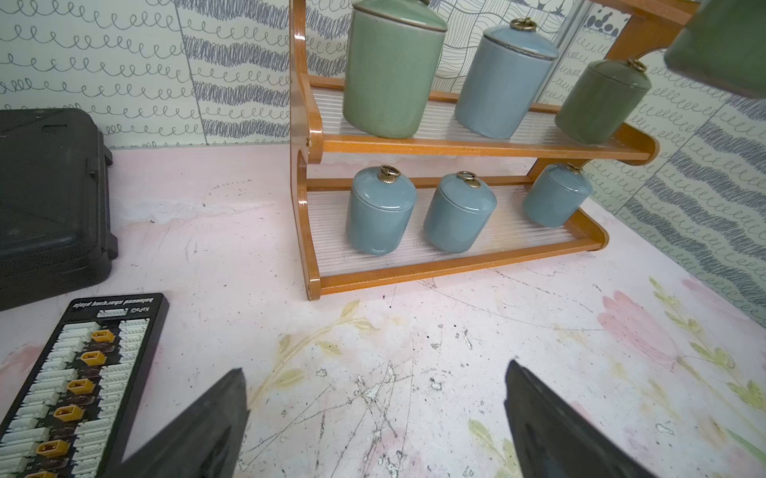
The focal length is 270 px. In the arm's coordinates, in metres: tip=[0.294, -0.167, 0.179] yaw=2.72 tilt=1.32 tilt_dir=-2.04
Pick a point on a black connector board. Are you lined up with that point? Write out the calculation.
Black connector board: pixel (78, 381)
Spot straight below the gripper: (337, 476)
Error right in the picture ≈ -0.193 m
Error up in the picture ≈ 0.041 m
Picture right, in the arm's axes = (cos(yaw), sin(yaw)) = (cos(2.72), sin(2.72)) = (-0.912, 0.409)
Picture up, in the arm's axes = (-sin(yaw), cos(yaw)) = (-0.409, -0.912)
Move = error right · picture right + error up · picture up = -0.193 · (-0.912, 0.409) + 0.041 · (-0.409, -0.912) = (0.159, -0.116) m
Target = tip + move = (0.294, -0.167) + (0.159, -0.116) = (0.453, -0.283) m
Distance to move = √(0.159² + (-0.116)²) = 0.197 m
Lined up (within 0.02 m)? 0.197 ≥ 0.02, so no
